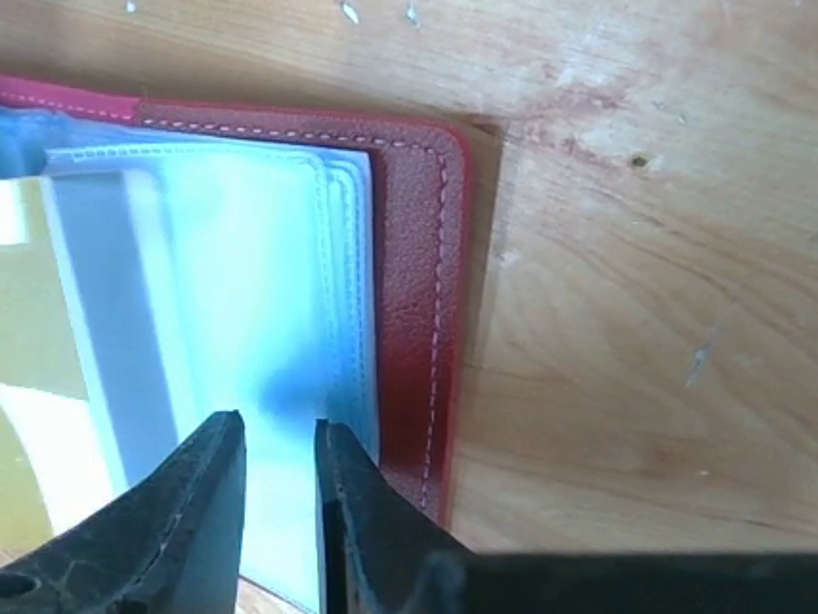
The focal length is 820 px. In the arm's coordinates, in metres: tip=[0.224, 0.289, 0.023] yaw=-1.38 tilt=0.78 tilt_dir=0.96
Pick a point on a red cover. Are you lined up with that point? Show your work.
Red cover: pixel (417, 148)
Spot straight below the gripper: (294, 423)
Offset right in the image ≈ 0.024 m
Offset up in the image ≈ 0.052 m
Image right, in the arm's axes = (cos(yaw), sin(yaw)) = (cos(-1.38), sin(-1.38)) = (0.190, -0.982)
Image up, in the arm's axes = (-sin(yaw), cos(yaw)) = (0.982, 0.190)
Move = offset right × image right + offset up × image up = 0.024 × (0.190, -0.982) + 0.052 × (0.982, 0.190) = (0.056, -0.014) m
New position = tip + move = (0.224, 0.289) + (0.056, -0.014) = (0.280, 0.275) m
Length of the move = √(0.056² + (-0.014)²) = 0.058 m
Lined up (within 0.02 m)? 0.058 ≥ 0.02, so no
